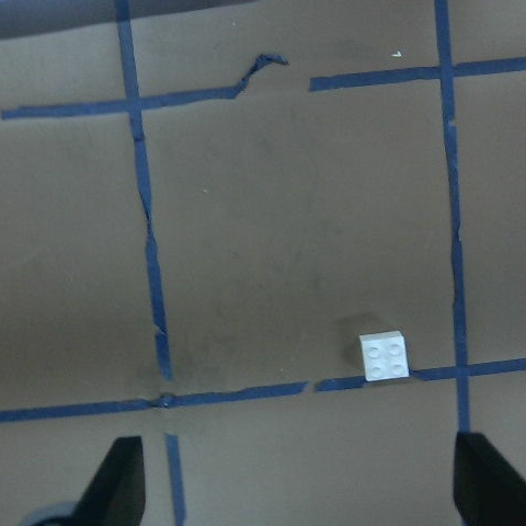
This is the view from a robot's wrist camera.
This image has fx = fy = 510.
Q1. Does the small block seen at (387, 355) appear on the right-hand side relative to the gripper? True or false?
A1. true

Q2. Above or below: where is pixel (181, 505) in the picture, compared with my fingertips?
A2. below

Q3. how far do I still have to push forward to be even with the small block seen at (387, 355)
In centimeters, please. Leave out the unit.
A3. 22.2

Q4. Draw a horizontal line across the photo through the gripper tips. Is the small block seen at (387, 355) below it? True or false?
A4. false

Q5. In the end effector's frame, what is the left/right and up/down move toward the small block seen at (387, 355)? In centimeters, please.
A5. 8.5 right / 3.3 down

